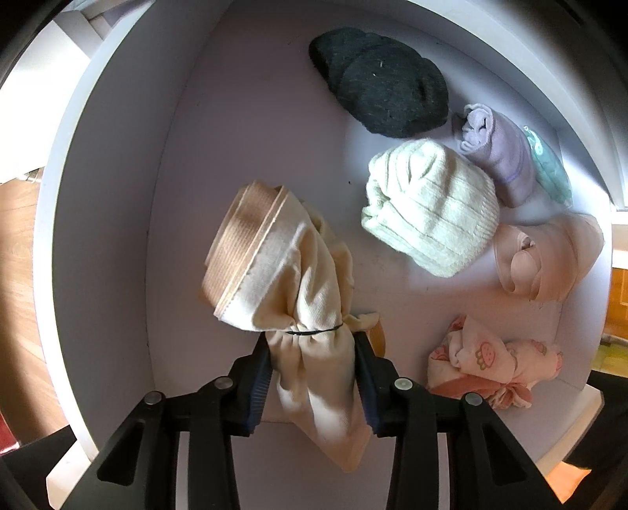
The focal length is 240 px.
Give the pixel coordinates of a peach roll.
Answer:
(546, 259)

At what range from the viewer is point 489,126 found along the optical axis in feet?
0.332

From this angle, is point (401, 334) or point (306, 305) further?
point (401, 334)

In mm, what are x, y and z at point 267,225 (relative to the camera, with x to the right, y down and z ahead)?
(-16, -16, 79)

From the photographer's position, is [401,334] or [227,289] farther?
[401,334]

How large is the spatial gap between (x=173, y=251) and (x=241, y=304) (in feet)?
0.253

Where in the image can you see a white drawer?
(118, 196)

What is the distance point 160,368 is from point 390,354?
154 millimetres

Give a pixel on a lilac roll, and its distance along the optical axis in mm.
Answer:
(499,153), 111 mm

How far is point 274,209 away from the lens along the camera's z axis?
3.12 inches

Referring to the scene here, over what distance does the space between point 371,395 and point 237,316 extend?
54 mm

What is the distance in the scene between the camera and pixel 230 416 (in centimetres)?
5.9

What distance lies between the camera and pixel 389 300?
13.8 cm

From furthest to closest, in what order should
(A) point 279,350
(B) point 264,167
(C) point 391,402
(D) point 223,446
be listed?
1. (B) point 264,167
2. (A) point 279,350
3. (C) point 391,402
4. (D) point 223,446

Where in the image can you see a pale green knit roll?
(432,208)

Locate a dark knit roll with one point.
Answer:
(381, 98)

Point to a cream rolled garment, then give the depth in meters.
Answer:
(298, 283), 0.083 meters

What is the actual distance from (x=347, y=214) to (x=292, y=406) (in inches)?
4.10

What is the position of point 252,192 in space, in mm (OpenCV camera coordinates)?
(-22, -29, 81)

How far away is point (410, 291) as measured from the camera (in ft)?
0.455

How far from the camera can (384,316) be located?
5.41 inches

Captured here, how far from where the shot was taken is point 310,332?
87 mm

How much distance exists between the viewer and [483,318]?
14.6 centimetres
